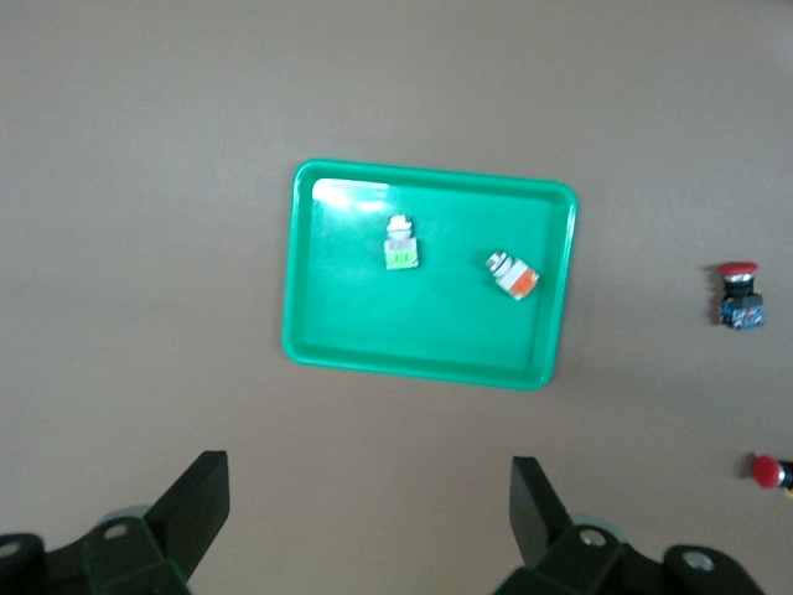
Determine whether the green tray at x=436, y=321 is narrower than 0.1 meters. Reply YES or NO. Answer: NO
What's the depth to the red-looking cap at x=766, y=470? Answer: 0.598 meters
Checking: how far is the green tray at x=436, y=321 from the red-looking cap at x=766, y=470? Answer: 0.454 meters
